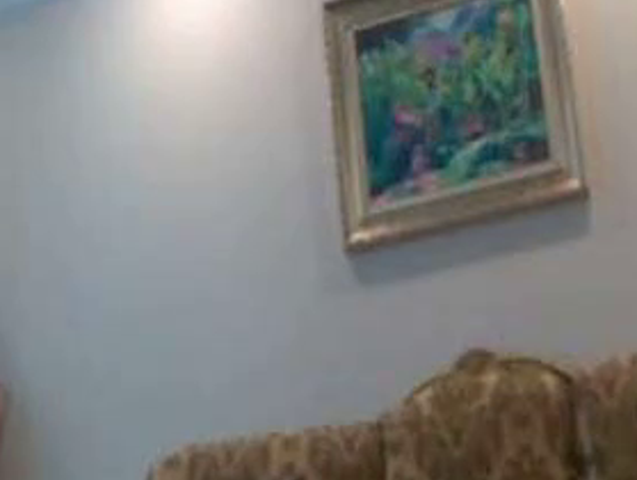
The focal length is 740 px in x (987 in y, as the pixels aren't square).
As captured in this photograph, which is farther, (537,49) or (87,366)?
(87,366)

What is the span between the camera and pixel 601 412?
183.9 centimetres

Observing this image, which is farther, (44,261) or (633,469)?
(44,261)

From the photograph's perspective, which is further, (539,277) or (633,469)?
(539,277)

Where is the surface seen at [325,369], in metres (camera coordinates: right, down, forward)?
(0.028, 0.311, 2.414)

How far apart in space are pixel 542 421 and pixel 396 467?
1.348 feet

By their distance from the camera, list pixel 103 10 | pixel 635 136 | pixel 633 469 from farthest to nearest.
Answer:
pixel 103 10 > pixel 635 136 > pixel 633 469

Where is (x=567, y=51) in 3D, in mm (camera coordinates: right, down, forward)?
(779, -445, 2250)

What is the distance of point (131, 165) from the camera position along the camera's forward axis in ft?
9.12

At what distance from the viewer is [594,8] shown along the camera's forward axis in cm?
228.4

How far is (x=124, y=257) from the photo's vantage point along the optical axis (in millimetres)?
2731

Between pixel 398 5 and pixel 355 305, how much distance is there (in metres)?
0.76

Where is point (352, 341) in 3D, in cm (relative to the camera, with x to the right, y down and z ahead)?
(11.5, 24.4, 239.8)

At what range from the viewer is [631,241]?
2.15 metres

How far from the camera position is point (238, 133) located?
2.65 meters

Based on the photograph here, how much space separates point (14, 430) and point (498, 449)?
1.75 meters

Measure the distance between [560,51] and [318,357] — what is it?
106.5 centimetres

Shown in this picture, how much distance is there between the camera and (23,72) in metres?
3.01

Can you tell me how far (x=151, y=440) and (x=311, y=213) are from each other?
2.542 ft

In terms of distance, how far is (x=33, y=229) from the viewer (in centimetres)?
288.2

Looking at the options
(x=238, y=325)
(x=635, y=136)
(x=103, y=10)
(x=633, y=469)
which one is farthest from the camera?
(x=103, y=10)

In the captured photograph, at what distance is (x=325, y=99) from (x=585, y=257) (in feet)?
3.13

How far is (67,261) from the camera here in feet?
9.21
